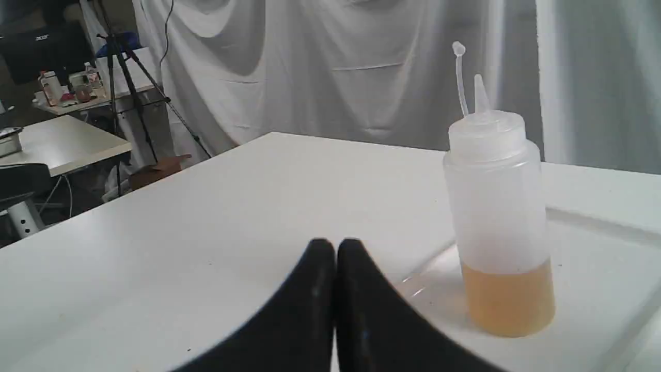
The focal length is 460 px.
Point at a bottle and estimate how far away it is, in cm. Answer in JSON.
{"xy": [498, 206], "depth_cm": 34.3}
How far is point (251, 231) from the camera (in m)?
0.654
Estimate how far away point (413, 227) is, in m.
0.592
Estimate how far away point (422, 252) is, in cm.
53.3
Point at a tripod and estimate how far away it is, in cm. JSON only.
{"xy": [138, 105], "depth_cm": 274.3}
